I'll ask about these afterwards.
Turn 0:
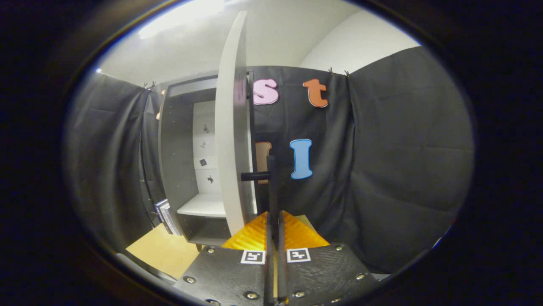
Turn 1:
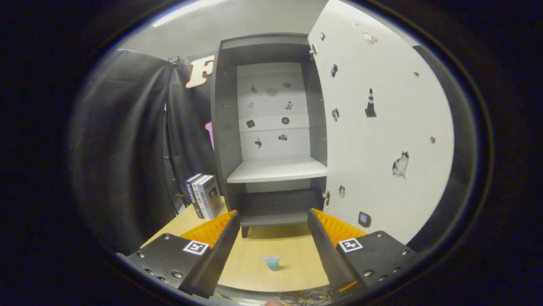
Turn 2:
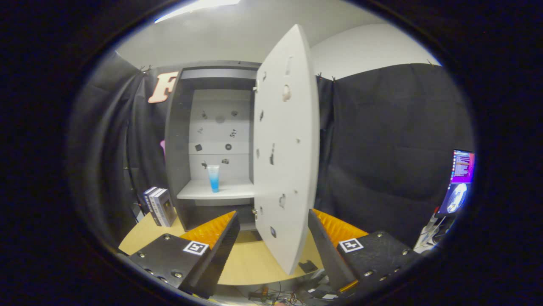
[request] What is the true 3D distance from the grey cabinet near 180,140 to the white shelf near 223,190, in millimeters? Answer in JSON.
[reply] {"value_mm": 339}
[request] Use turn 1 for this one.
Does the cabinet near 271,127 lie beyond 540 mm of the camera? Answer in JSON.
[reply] {"value": true}
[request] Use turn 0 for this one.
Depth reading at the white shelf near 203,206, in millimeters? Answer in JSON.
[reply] {"value_mm": 540}
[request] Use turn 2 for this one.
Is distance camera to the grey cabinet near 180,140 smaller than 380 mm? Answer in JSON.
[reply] {"value": false}
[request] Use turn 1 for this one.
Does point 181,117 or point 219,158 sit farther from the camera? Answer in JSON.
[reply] {"value": "point 181,117"}
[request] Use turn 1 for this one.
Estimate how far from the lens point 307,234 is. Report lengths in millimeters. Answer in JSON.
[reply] {"value_mm": 507}
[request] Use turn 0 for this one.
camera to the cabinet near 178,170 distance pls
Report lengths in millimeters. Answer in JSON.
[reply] {"value_mm": 530}
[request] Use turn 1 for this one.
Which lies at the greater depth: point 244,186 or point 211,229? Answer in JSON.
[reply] {"value": "point 244,186"}
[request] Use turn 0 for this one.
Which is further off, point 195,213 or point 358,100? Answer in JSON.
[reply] {"value": "point 358,100"}
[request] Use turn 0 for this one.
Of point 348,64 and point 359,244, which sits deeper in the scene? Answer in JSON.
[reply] {"value": "point 348,64"}
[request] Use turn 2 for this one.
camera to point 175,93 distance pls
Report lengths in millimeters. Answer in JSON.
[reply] {"value_mm": 388}
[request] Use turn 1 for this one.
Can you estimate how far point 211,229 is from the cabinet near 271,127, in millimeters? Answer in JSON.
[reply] {"value_mm": 643}
